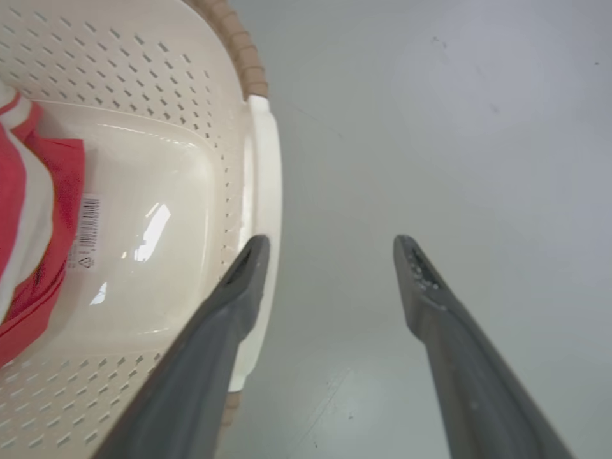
Input: Where in the image can you see the small barcode sticker?
Output: 88,222
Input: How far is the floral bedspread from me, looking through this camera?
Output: No floral bedspread in this image
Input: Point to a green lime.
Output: Not in the image
